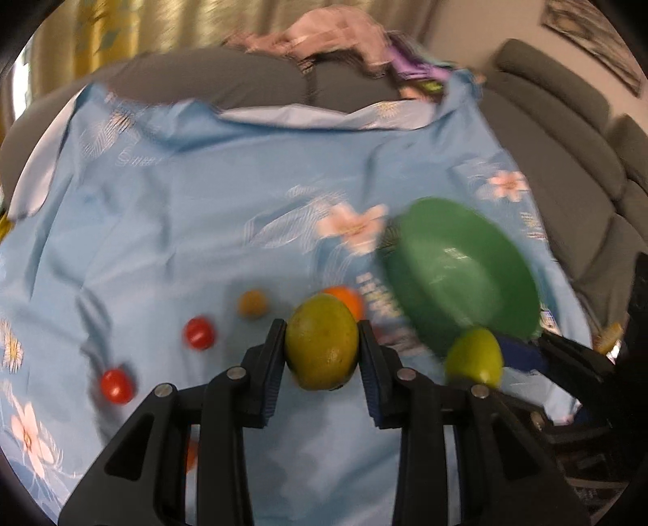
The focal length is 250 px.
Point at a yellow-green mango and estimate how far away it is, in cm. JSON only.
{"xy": [321, 342], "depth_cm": 9.9}
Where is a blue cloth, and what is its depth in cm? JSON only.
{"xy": [182, 226], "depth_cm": 25.3}
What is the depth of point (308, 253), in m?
0.28
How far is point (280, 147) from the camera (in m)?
0.43
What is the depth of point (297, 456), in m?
0.16
